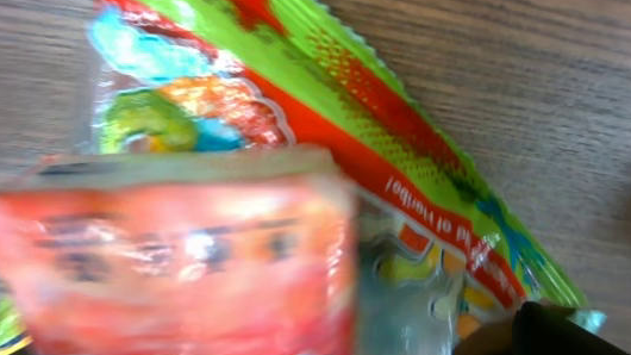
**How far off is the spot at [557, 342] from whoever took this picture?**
From where the picture was taken, the spot at [557, 342] is about 75 mm away.

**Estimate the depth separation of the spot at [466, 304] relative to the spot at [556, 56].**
In this image, the spot at [466, 304] is behind the spot at [556, 56] by roughly 28 mm.

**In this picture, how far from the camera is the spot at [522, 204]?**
The spot at [522, 204] appears at a camera distance of 123 mm.

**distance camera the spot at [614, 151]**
The estimated depth of the spot at [614, 151] from the camera is 117 mm.

